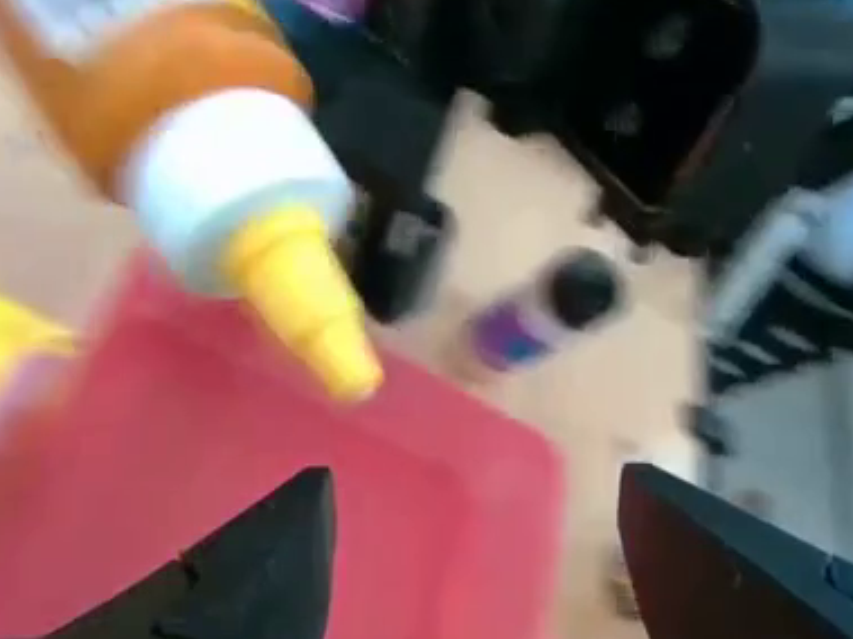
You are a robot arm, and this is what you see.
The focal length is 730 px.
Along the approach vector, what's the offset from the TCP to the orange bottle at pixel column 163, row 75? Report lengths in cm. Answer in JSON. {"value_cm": 0.9}
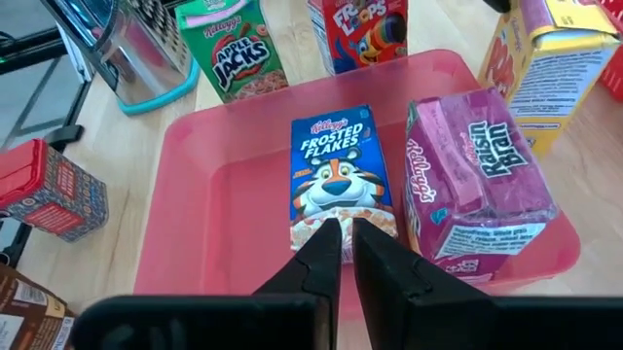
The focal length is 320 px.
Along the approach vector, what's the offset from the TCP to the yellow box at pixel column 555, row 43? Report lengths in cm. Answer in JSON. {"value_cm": 7.5}
